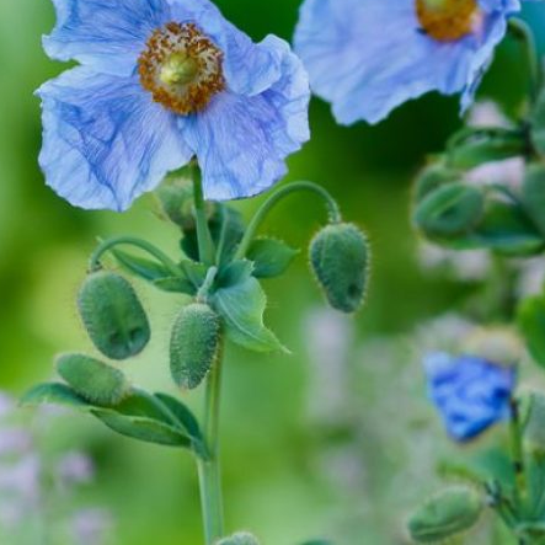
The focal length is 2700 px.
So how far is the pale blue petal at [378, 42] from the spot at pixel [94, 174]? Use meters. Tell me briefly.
About 0.127 metres.
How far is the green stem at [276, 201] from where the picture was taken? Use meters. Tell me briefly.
The camera is 0.742 metres from the green stem at [276, 201].
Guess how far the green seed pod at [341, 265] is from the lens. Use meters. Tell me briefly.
Depth: 0.748 metres.
